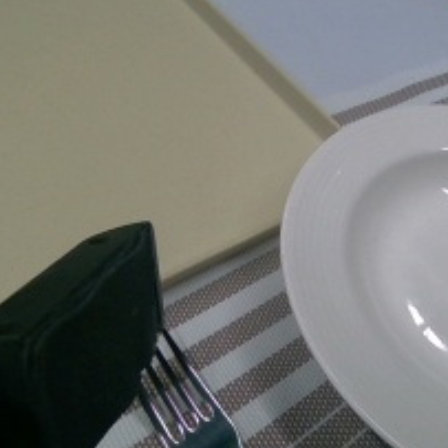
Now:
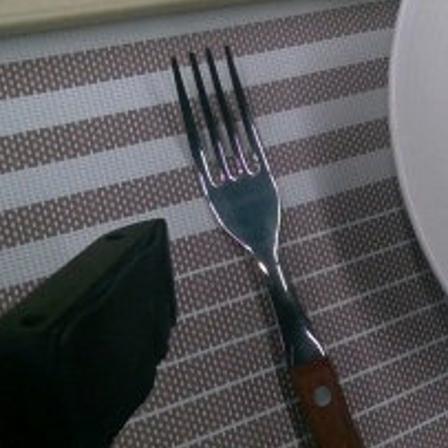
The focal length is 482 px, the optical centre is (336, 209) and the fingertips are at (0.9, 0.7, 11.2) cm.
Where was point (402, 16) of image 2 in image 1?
[284, 255]
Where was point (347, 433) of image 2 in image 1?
out of view
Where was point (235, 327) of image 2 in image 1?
out of view
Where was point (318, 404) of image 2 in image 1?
out of view
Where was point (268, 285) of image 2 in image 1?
out of view
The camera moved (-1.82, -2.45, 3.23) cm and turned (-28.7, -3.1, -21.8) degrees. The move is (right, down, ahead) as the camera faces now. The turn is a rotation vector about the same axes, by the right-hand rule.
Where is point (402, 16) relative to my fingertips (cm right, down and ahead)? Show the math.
Same point in image 1: (284, 255)
Lens distortion: small
With the camera's turn undone = (284, 255) rotated by (28.7, 3.1, 21.8) degrees = (341, -12)
Disparity in x = 341 − 402 = -61 px
Pixels from centre = 341 − 336 = 5 px
Depth = (focal length × move right − pixels from centre × move ahead) ÷ disparity = (482 × (-1.82) − 5 × 3.23) ÷ (-61) = (-877.24 − 16.15) ÷ (-61) = -893.39 ÷ (-61) = 14.6 cm
Right of the camera = (x − centre x) × depth ÷ focal length = (402 − 336) × 14.6 ÷ 482 = 2.0 cm
Down from the camera = (y − centre y) × depth ÷ focal length = (16 − 209) × 14.6 ÷ 482 = -5.8 cm
From the fingertips = (right, down, depth) − fingertips = (2.0, -5.8, 14.6) − (0.9, 0.7, 11.2) = (1.1, -6.5, 3.4) cm
Between the fingers? no
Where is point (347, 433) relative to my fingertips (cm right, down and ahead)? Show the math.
Same point in image 1: out of view, so can't triangulate
Depth ≈ 15.5 cm
Right of the camera = (x − centre x) × depth ÷ focal length = (347 − 336) × 15.5 ÷ 482 = 0.4 cm
Down from the camera = (y − centre y) × depth ÷ focal length = (433 − 209) × 15.5 ÷ 482 = 7.2 cm
From the fingertips = (right, down, depth) − fingertips = (0.4, 7.2, 15.5) − (0.9, 0.7, 11.2) = (-0.5, 6.5, 4.3) cm
Between the fingers? no
